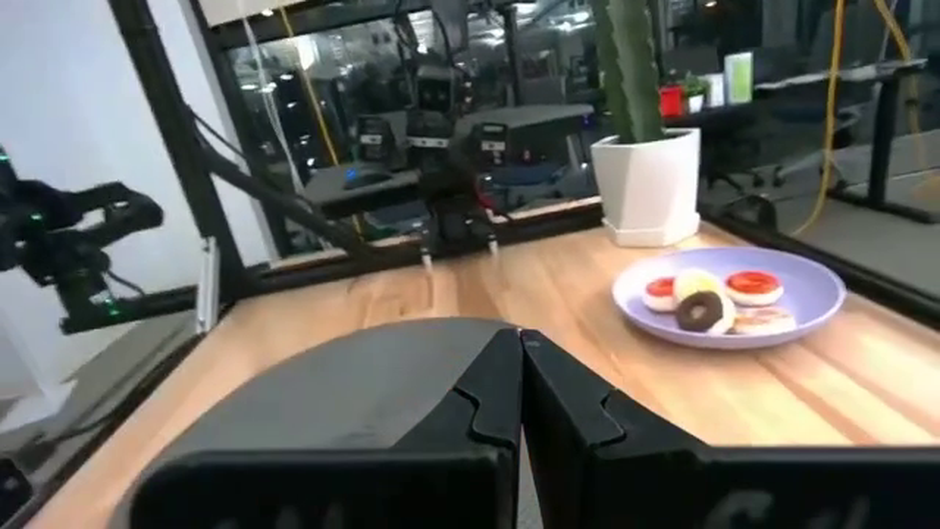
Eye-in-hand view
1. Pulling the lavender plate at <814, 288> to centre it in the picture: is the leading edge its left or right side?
left
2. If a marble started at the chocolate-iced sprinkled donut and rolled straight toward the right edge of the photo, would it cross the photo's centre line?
no
